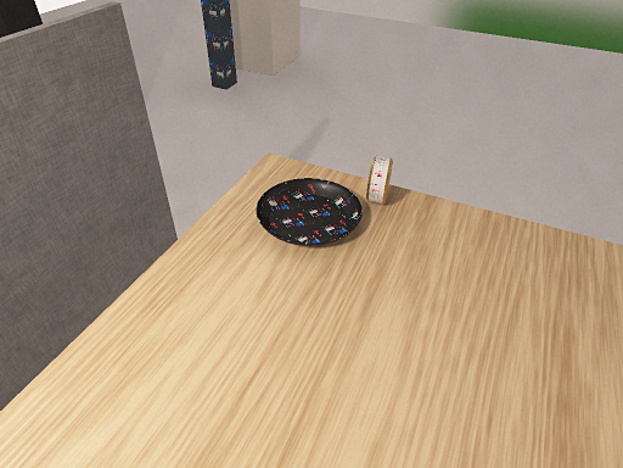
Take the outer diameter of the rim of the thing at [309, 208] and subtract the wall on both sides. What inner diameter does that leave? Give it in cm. Approximately 18.2cm
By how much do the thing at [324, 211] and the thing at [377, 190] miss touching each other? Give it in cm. Approximately 1.6cm
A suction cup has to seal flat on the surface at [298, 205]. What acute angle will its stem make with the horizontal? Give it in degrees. Approximately 90 deg
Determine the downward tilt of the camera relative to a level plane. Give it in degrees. Approximately 41 deg
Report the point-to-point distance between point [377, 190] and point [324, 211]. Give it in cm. Approximately 10.3cm
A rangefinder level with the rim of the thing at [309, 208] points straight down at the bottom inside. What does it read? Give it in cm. Approximately 2.3cm
